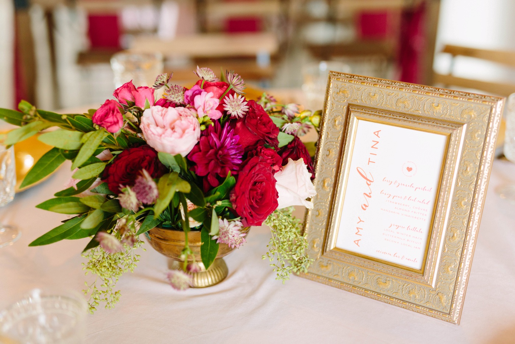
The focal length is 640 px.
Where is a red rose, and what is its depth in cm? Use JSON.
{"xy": [255, 192], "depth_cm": 71.2}
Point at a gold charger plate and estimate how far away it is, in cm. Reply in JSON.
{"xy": [28, 158], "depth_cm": 106.2}
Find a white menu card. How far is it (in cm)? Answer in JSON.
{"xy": [391, 193], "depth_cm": 80.9}
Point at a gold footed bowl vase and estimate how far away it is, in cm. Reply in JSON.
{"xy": [176, 245], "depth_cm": 78.1}
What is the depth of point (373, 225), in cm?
82.0
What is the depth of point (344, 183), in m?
0.83
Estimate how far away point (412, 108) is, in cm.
78.5
